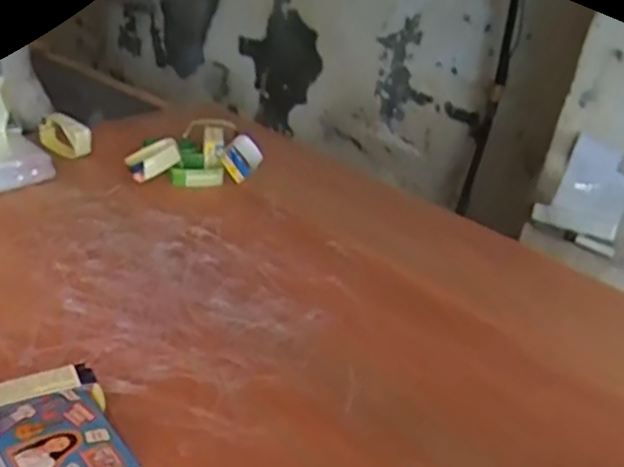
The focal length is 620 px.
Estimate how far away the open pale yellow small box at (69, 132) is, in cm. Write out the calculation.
Endpoints: (38, 135), (91, 135)
True span ≈ 6.6 cm
Apparent span = 91 − 38 = 53 px
Distance = focal length × true span / apparent span = 620 × 6.6 / 53 = 77.2 cm
